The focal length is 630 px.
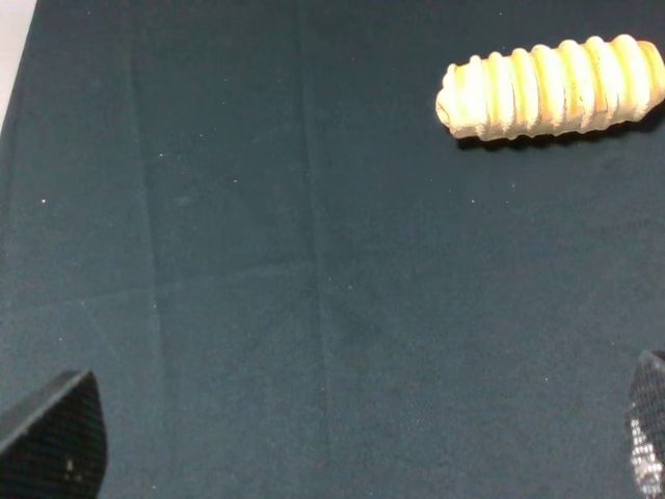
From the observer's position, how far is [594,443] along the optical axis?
1.020 feet

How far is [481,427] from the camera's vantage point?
31.8 cm

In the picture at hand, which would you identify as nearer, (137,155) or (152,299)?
(152,299)

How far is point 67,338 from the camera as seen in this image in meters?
0.356

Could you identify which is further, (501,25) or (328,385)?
(501,25)

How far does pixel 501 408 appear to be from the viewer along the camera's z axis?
32.2 centimetres

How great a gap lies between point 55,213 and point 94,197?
2.5 cm

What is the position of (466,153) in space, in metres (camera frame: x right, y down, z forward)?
(0.086, -0.059, 0.406)

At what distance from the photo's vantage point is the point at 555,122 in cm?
38.5

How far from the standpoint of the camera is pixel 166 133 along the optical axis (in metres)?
0.430

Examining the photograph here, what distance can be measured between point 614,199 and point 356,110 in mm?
172

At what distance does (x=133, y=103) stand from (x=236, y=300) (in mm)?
177

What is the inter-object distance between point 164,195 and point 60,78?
0.140 meters

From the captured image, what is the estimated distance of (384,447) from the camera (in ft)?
1.036

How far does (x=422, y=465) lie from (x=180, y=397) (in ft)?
0.424

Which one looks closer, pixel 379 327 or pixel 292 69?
pixel 379 327

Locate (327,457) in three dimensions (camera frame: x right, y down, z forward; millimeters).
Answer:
(-2, 105, 315)

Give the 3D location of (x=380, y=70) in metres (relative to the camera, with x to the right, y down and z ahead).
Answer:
(0.035, -0.124, 0.449)

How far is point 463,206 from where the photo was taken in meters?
0.386

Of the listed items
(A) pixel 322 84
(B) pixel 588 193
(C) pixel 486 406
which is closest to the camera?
(C) pixel 486 406

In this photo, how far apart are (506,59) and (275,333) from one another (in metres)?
0.217

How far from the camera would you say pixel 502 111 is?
14.99 inches

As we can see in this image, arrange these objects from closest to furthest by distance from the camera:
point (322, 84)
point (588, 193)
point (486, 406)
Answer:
point (486, 406)
point (588, 193)
point (322, 84)
